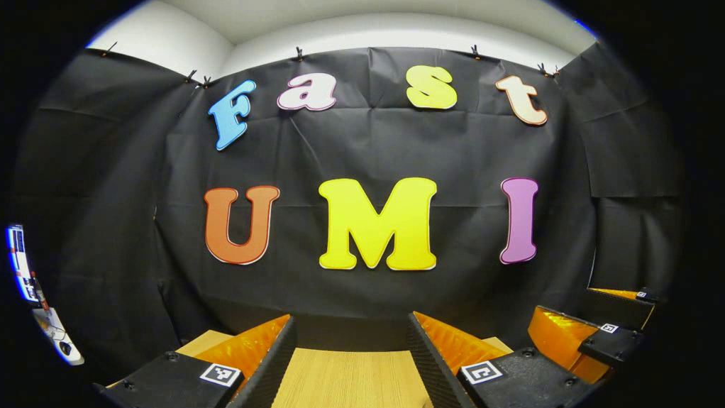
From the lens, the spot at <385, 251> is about 16.8 in away.
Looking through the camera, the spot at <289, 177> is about 18.4 in away.
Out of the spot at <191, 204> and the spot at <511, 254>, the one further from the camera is the spot at <191, 204>.
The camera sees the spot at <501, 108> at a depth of 16.5 in.
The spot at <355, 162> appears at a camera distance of 17.9 in.
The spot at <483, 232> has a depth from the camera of 16.5 in.
